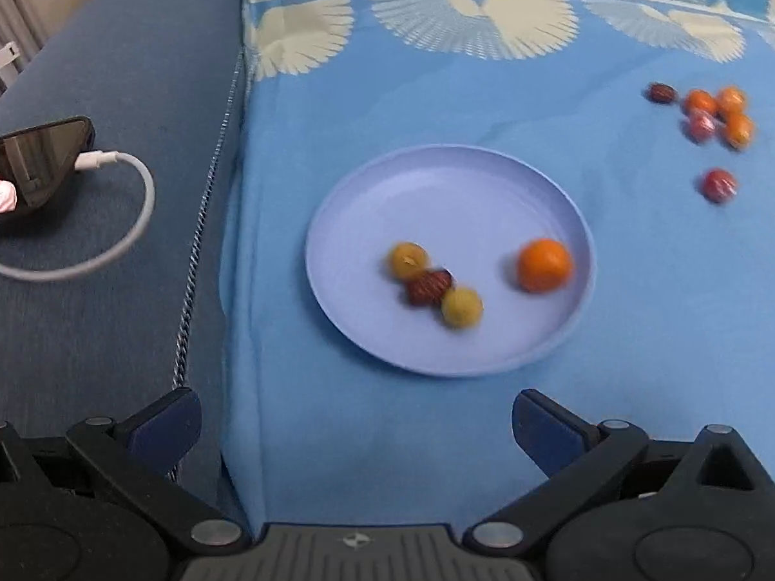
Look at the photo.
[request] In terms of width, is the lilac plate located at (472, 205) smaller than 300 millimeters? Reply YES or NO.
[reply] YES
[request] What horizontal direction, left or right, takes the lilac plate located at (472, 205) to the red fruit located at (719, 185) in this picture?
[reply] right
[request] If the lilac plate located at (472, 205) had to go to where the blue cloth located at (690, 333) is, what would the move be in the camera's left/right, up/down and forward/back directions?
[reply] 149 millimeters right, 96 millimeters down and 81 millimeters back
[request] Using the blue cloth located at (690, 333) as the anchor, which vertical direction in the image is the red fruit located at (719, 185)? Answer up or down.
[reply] up
